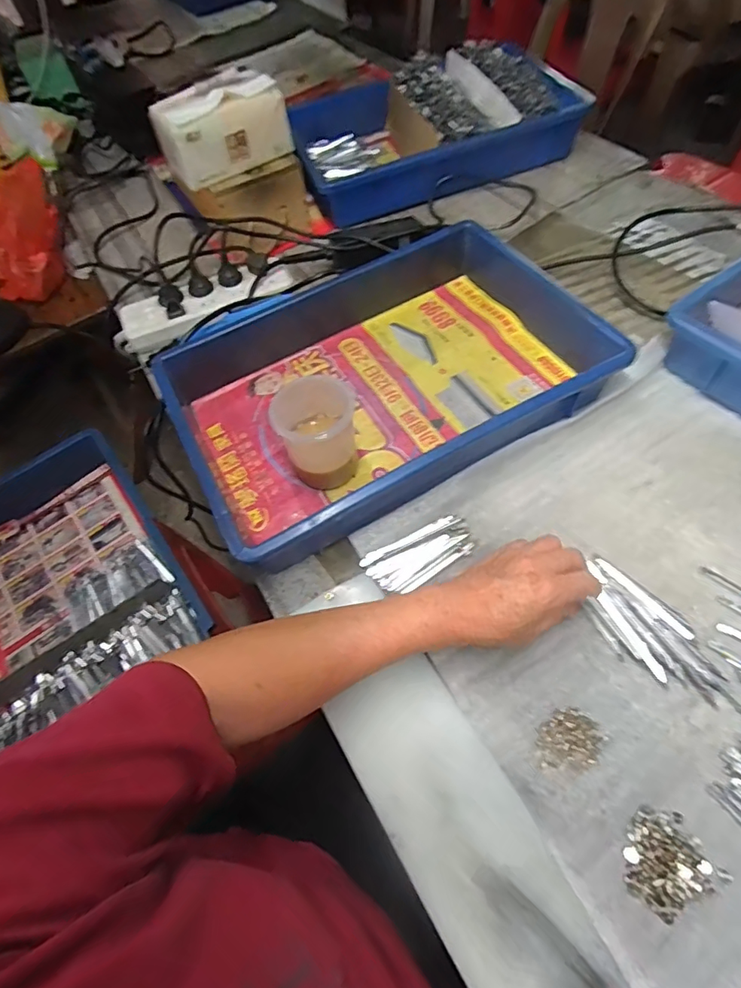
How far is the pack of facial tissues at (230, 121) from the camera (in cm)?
66.6
